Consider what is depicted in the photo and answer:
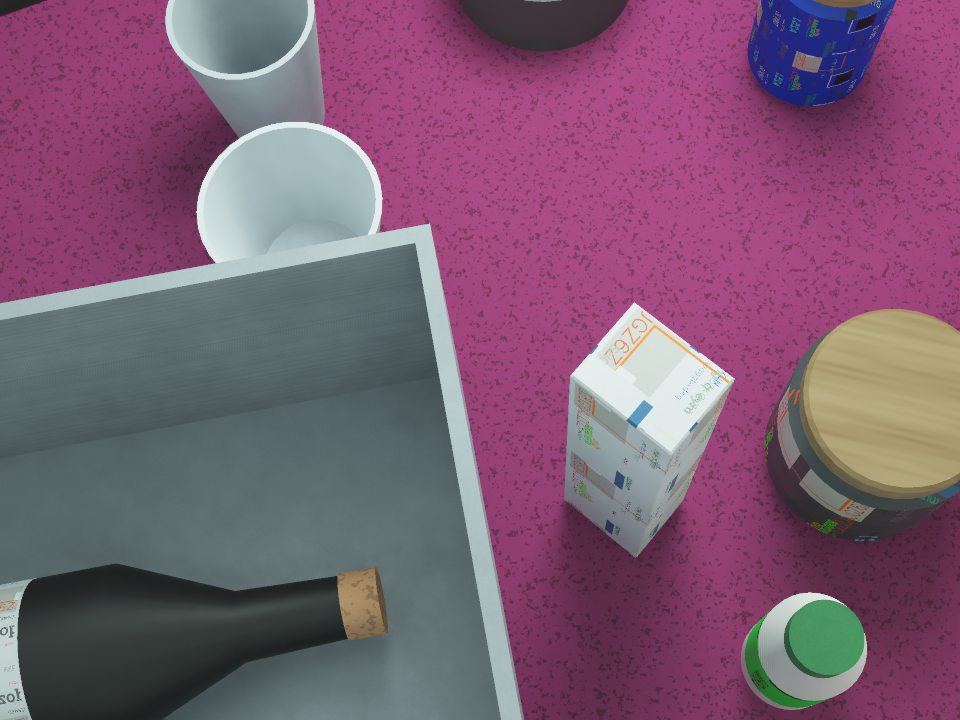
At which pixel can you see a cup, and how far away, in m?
(287, 192), 0.687 m

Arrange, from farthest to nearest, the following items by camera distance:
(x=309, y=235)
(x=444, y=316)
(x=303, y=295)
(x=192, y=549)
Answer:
(x=309, y=235) > (x=192, y=549) > (x=303, y=295) > (x=444, y=316)

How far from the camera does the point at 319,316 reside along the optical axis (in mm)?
578

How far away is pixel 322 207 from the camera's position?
0.701 meters

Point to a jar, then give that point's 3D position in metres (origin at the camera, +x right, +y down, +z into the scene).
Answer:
(870, 426), at (0.163, 0.028, 0.570)

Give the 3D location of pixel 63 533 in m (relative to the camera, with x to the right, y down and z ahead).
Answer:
(-0.204, 0.085, 0.666)

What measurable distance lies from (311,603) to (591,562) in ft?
0.456

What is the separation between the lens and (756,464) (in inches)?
26.11

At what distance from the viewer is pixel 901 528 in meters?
0.622

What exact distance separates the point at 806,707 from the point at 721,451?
0.126m

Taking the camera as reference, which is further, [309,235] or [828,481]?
[309,235]

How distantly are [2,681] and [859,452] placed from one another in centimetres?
37.1

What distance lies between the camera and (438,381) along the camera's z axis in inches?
26.82

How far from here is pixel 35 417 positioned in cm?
63.2

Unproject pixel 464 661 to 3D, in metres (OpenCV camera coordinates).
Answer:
(-0.007, 0.141, 0.637)

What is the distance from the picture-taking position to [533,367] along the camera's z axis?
26.95 inches

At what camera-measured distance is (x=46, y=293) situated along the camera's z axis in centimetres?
71.0

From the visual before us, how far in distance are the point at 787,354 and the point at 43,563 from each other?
38.0 centimetres

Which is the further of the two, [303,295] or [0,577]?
[0,577]
